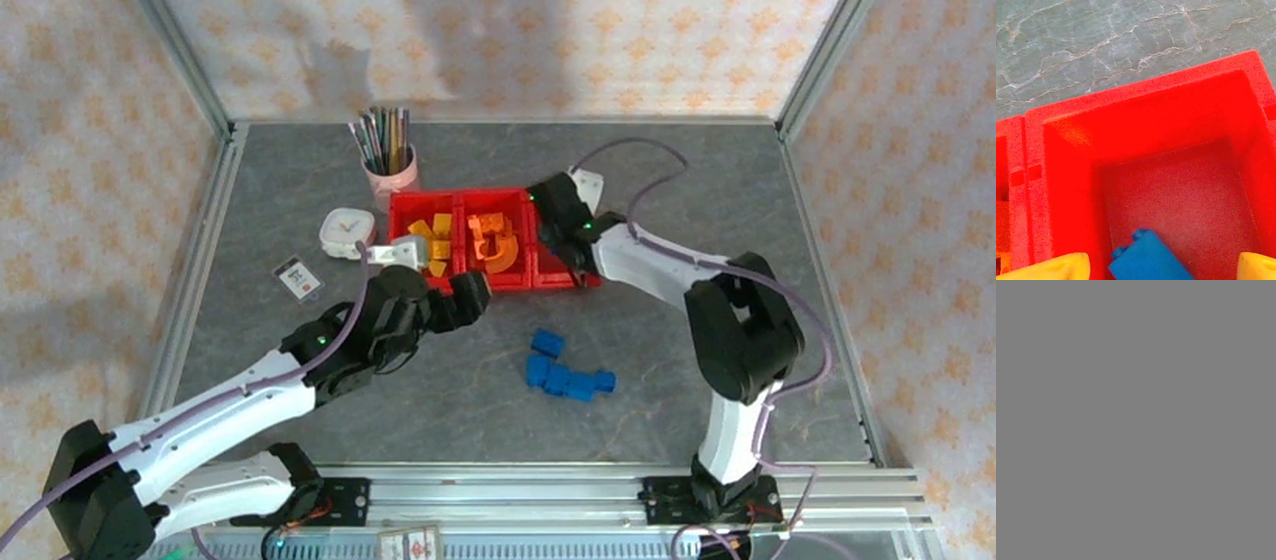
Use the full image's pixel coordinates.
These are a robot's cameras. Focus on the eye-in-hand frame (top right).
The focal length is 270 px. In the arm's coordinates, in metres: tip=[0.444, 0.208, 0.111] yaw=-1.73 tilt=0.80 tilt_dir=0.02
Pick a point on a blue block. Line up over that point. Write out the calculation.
Blue block: at (1152, 275)
Where the gripper would land: (1182, 262)
Error right in the picture ≈ -0.016 m
Error up in the picture ≈ -0.007 m
Picture right, in the arm's axes = (cos(yaw), sin(yaw)) = (cos(-1.73), sin(-1.73)) = (-0.159, -0.987)
Picture up, in the arm's axes = (-sin(yaw), cos(yaw)) = (0.987, -0.159)
Move = error right × picture right + error up × picture up = -0.016 × (-0.159, -0.987) + (-0.007) × (0.987, -0.159) = (-0.004, 0.017) m
Goal = tip + move = (0.444, 0.208) + (-0.004, 0.017) = (0.440, 0.225) m
Distance to move = √((-0.004)² + 0.017²) = 0.017 m
Lined up before moving (within 0.02 m)? 0.017 < 0.02, so yes
